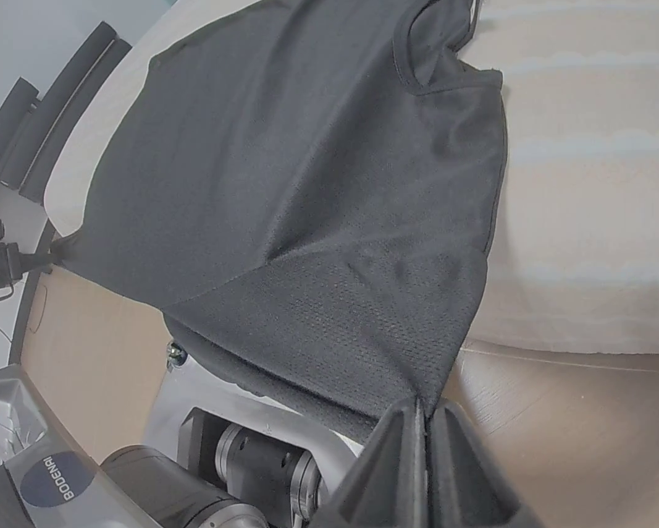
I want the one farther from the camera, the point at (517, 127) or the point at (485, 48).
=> point at (485, 48)
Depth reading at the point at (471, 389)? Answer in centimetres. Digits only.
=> 49.1
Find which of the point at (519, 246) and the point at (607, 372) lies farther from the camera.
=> point at (607, 372)
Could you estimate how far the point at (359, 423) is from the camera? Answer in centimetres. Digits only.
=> 12.6
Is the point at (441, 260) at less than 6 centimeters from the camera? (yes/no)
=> No
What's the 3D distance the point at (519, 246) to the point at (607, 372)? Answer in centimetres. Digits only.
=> 44.1
